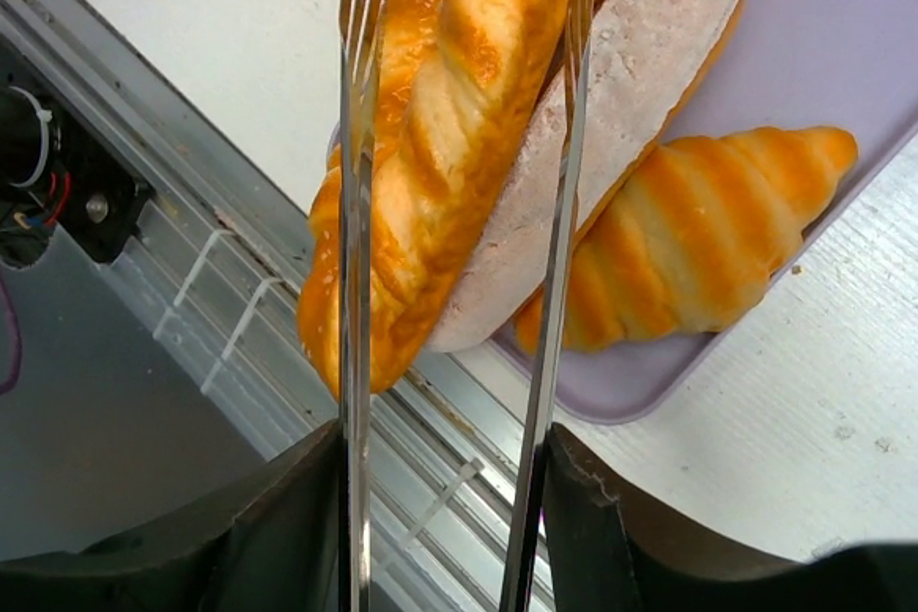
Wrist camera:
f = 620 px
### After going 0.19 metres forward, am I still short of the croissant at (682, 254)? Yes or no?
no

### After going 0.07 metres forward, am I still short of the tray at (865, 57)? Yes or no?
yes

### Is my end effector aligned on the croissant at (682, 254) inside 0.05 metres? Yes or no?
no

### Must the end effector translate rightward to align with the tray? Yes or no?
yes

